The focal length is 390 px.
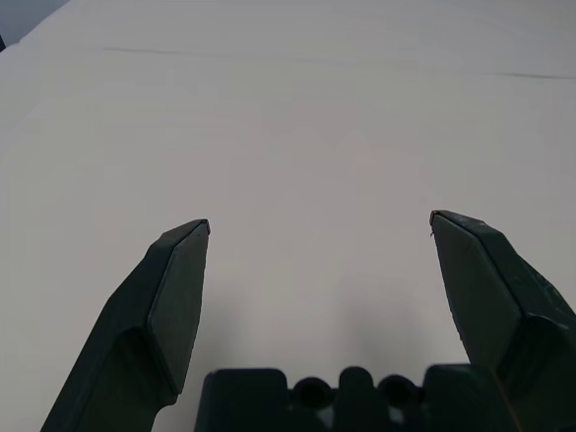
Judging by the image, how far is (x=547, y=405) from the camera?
0.07 m

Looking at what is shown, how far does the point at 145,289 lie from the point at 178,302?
0.01m

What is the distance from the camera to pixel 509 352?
7.8cm

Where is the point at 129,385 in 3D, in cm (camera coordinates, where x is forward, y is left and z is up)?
(7.8, 3.2, -3.4)

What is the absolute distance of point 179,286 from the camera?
0.10 meters

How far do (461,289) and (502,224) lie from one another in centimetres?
13.9

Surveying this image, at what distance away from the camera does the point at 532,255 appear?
204 mm

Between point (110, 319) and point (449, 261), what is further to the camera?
point (449, 261)

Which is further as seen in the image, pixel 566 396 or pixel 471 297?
pixel 471 297

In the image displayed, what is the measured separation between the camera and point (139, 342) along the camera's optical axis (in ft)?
0.26

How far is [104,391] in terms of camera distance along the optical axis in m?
0.07

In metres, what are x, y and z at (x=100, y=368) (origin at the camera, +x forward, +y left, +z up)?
(0.069, 0.033, -0.027)

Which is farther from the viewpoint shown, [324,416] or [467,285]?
[467,285]

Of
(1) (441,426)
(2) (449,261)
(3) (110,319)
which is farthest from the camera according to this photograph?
(2) (449,261)

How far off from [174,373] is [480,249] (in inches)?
3.03

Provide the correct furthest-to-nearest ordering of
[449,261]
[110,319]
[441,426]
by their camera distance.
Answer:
[449,261] → [110,319] → [441,426]

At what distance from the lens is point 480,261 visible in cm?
9.3

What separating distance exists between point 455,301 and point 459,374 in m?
0.05

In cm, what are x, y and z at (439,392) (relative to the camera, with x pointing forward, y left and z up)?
(6.1, -2.4, -2.8)

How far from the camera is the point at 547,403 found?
0.07 m

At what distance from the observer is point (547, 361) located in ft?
0.24

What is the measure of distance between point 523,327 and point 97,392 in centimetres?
7.9
